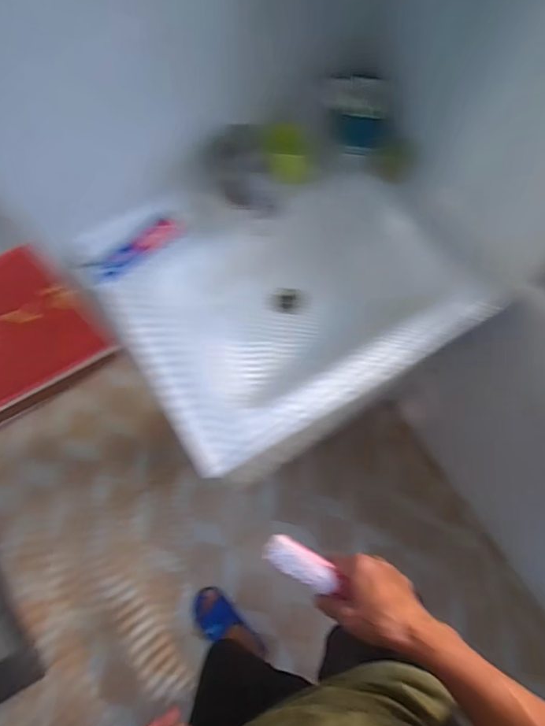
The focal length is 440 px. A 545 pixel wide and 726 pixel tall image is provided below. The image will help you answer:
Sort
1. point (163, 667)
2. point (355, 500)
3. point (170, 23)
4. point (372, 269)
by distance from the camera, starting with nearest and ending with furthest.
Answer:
point (170, 23) < point (372, 269) < point (163, 667) < point (355, 500)

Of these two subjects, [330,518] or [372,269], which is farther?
[330,518]

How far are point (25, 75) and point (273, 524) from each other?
1186 mm

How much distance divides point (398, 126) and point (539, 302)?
395 millimetres

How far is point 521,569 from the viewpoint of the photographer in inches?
46.35

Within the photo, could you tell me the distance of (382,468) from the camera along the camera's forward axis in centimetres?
137.8

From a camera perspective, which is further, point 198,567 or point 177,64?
point 198,567

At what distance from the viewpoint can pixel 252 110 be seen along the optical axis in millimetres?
831

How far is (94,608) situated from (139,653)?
0.18 meters

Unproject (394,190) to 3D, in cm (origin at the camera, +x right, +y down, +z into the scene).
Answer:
(22.8, -32.0, 83.9)

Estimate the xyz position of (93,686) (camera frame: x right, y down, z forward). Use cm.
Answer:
(-47.6, 86.1, 115.8)

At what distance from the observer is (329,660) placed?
694 millimetres

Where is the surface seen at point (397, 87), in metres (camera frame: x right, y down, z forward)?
(0.217, -0.477, 0.787)

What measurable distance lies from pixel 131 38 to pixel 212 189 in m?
0.24

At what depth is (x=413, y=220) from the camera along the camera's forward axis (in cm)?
84.3

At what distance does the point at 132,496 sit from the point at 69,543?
22.2cm

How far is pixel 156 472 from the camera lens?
132.9 centimetres

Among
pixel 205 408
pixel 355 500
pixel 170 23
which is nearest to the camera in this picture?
pixel 205 408

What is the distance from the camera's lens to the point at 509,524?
3.829ft

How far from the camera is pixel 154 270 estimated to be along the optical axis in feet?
2.45

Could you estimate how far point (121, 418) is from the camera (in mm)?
1370

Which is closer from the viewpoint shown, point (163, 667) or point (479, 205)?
point (479, 205)

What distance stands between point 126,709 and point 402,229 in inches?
53.30
